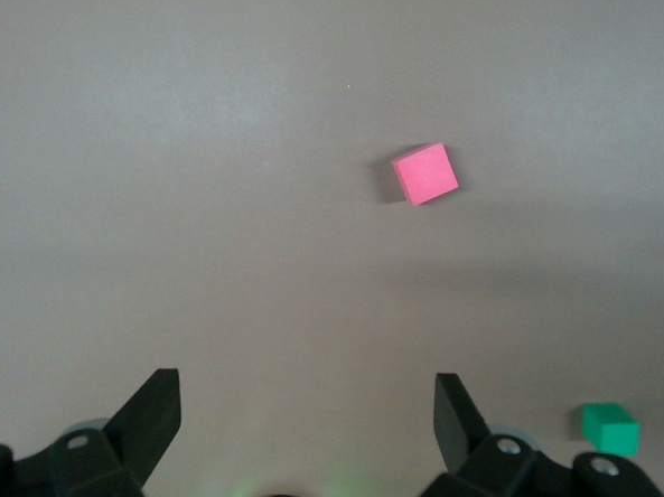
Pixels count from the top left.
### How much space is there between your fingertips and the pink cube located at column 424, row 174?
Around 40.7 cm.

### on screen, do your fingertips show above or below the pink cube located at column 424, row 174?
Below.

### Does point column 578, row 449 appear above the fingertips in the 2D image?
No.

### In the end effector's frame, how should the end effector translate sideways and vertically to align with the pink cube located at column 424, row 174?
11.9 cm right, then 10.2 cm up.

